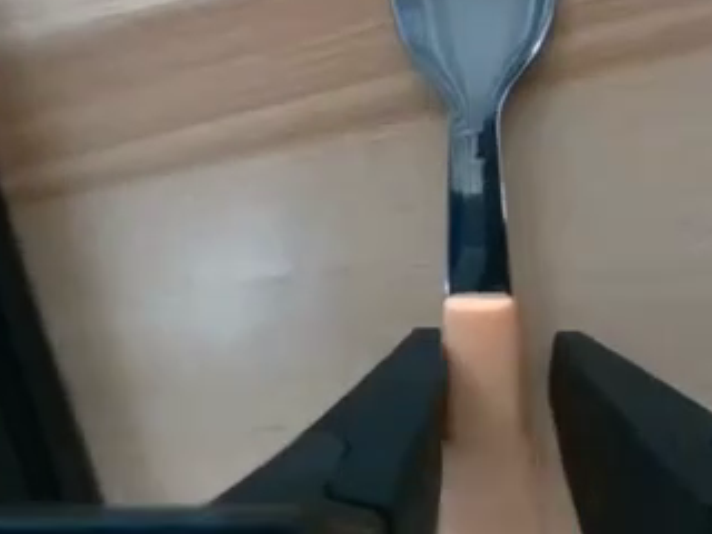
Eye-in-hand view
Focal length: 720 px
the orange-handled fork @ (475, 92) relative to gripper = left: 0.5 cm, then up: 4.1 cm, then back: 0.2 cm
measured fingertip distance to the orange handle @ (481, 361) = 1.4 cm
